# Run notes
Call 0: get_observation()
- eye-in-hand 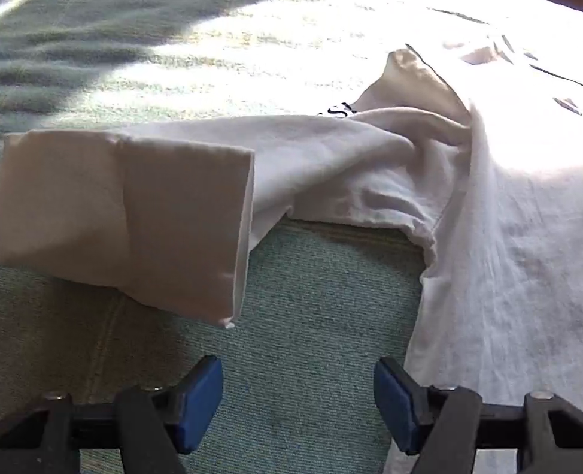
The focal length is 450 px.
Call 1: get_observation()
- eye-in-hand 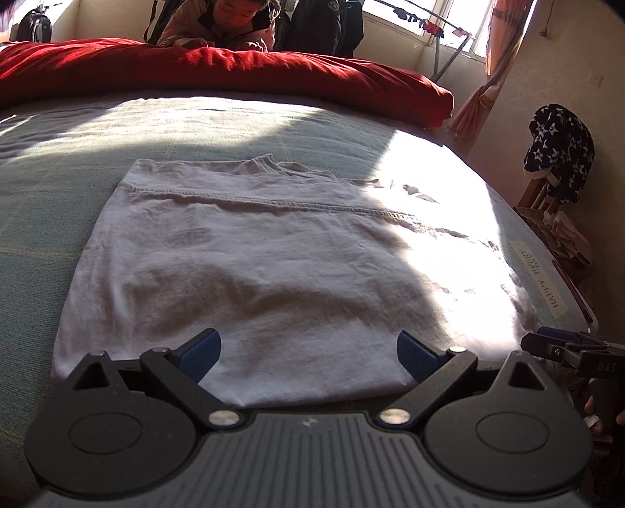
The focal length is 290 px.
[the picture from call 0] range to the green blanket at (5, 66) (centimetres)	29
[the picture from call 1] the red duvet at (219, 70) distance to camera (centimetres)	57
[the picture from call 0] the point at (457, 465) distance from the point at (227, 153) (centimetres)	15
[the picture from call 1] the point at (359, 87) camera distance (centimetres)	71
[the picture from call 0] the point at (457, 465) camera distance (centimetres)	7
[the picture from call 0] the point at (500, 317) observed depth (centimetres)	22
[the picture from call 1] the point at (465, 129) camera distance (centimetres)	167
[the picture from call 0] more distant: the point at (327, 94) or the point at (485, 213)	point at (327, 94)
